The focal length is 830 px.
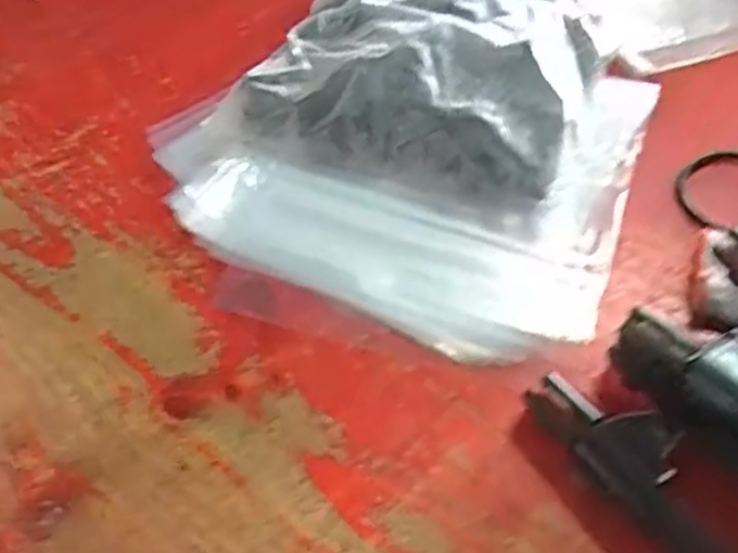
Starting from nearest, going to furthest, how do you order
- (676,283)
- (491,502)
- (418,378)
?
(491,502) < (418,378) < (676,283)

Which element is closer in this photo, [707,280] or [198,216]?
[707,280]

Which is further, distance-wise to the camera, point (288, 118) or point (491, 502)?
point (288, 118)

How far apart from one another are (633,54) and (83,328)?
1.701ft

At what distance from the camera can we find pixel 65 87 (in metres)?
0.729

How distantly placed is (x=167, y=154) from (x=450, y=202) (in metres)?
0.234

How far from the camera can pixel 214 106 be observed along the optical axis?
68.5cm

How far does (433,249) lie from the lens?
1.931 ft

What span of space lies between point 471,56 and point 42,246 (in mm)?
358

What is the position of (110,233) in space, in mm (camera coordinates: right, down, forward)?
(-196, -33, 621)

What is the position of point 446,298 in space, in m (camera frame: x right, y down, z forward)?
(0.052, 0.014, 0.566)

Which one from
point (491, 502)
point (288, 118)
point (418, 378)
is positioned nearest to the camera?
point (491, 502)

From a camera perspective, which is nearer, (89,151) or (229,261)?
(229,261)

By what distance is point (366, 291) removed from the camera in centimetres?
57.3

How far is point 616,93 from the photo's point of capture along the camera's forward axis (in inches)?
27.16

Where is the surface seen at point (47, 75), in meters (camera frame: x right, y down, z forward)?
(-0.295, -0.185, 0.745)

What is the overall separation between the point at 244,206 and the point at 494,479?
0.272m

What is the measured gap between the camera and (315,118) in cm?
64.7

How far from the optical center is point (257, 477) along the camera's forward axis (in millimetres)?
494

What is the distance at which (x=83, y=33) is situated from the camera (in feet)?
2.649

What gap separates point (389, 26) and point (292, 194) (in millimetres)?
174

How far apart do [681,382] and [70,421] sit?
36.5 cm

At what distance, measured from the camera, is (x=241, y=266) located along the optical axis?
59.2cm
